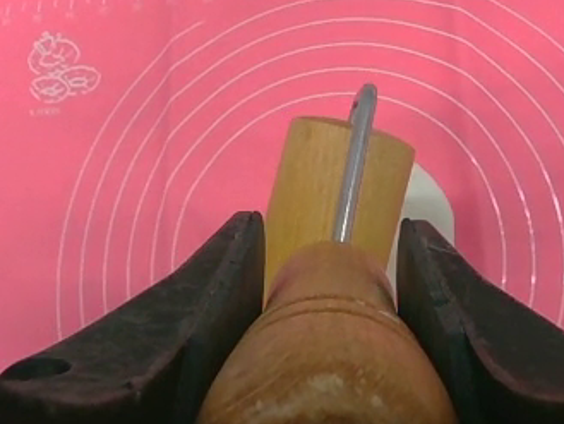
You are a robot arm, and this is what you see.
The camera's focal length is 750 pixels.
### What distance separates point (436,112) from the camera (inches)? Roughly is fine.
roughly 12 inches

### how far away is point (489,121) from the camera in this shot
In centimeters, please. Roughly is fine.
roughly 31 centimeters

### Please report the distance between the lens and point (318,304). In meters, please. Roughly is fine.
roughly 0.10 meters

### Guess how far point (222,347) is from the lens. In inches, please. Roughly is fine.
roughly 4 inches

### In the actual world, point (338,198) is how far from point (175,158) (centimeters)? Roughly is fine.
roughly 16 centimeters

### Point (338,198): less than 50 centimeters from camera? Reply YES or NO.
YES

